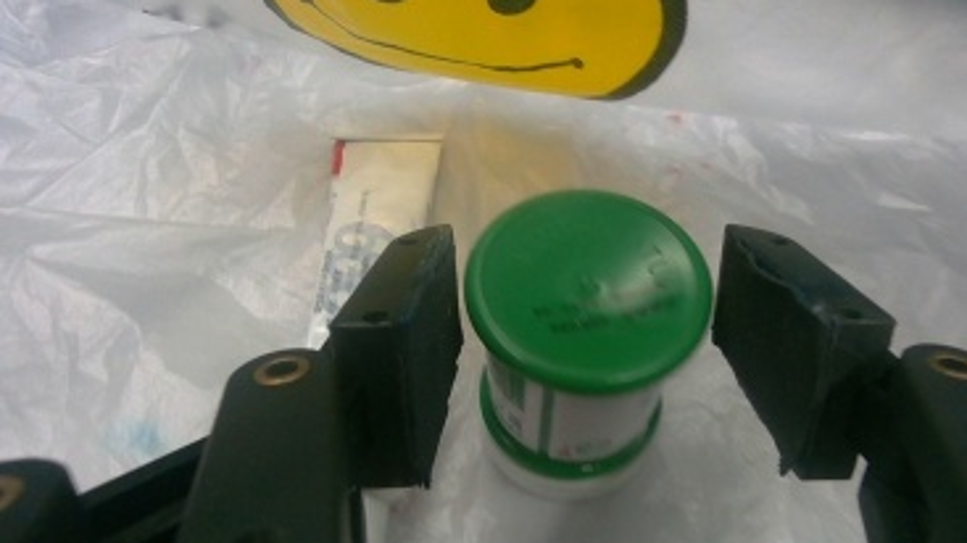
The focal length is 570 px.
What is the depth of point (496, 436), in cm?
11.5
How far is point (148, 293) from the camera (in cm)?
12.7
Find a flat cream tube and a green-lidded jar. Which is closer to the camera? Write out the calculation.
Flat cream tube: pixel (375, 212), depth ≈ 14.5 cm
Green-lidded jar: pixel (588, 338), depth ≈ 8.6 cm
Comparison: 8.6 < 14.5
Closer: green-lidded jar
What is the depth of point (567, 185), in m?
0.160
